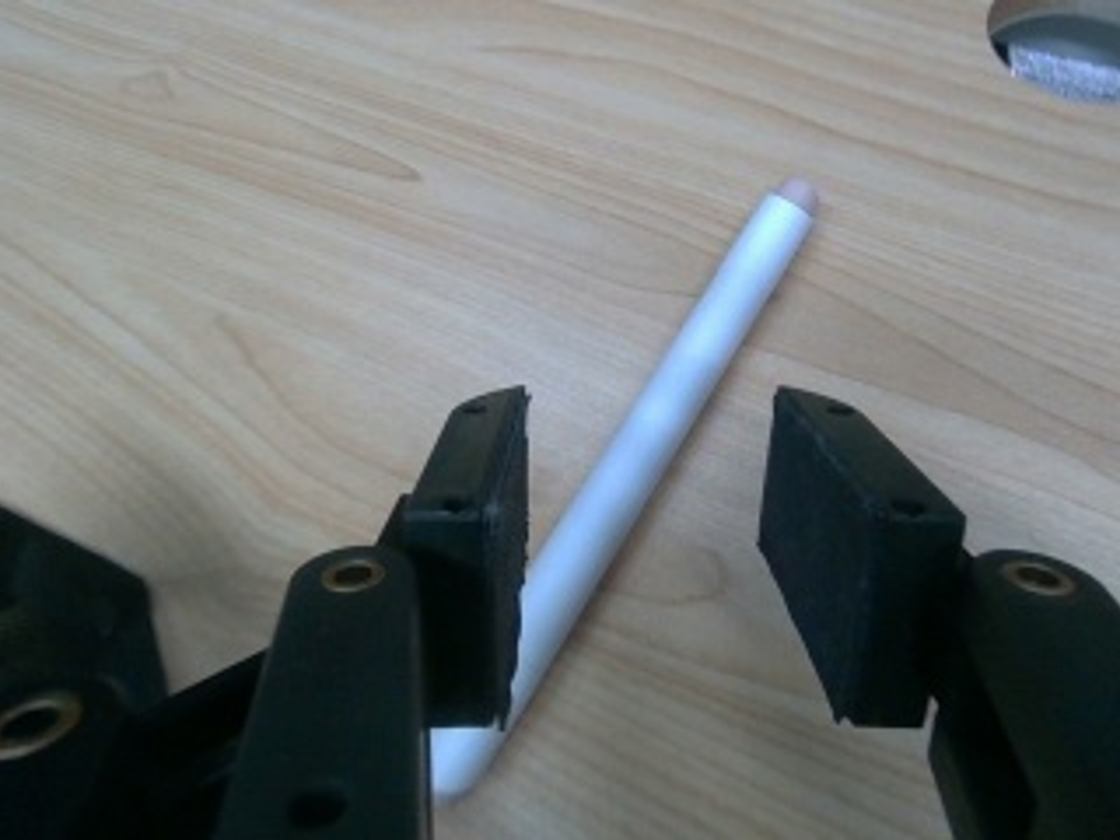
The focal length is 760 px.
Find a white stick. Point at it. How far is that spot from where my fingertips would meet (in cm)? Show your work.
Where the fingertips would meet: pixel (633, 463), depth: about 11.2 cm
White stick: pixel (586, 537), depth: about 14.5 cm
Forward = object depth - fingertip depth = 14.5 - 11.2 = 3.3 cm
Right of the fingertips: about -0.6 cm
Down from the fingertips: about 1.6 cm
Distance = sqrt(forward^2 + right^2 + down^2) = sqrt(3.3^2 + (-0.6)^2 + 1.6^2) = 3.7 cm
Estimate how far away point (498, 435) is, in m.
0.090
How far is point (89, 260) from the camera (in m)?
0.207
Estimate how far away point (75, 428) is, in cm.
18.6
